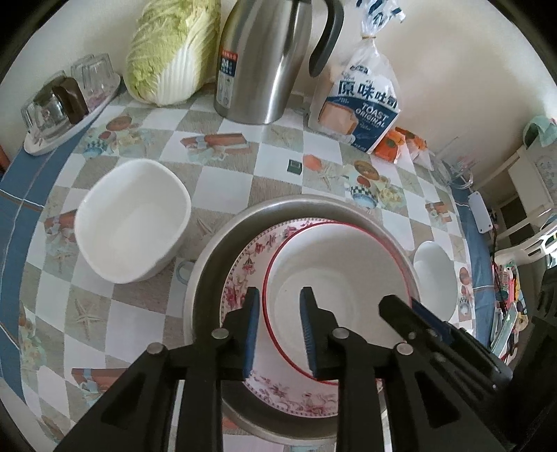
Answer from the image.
true distance point x=442, y=324 to point x=120, y=199: 31.9 centimeters
true distance point x=261, y=247 to point x=431, y=113: 53.4 centimeters
true distance point x=368, y=242 to point x=363, y=279: 3.7 centimeters
point x=120, y=199 z-depth: 18.0 centimeters
camera-to-point x=261, y=247 distance: 18.6 centimeters
point x=304, y=207 depth value: 20.6 centimeters
depth excess of point x=431, y=113 over point x=442, y=324: 23.9 centimeters
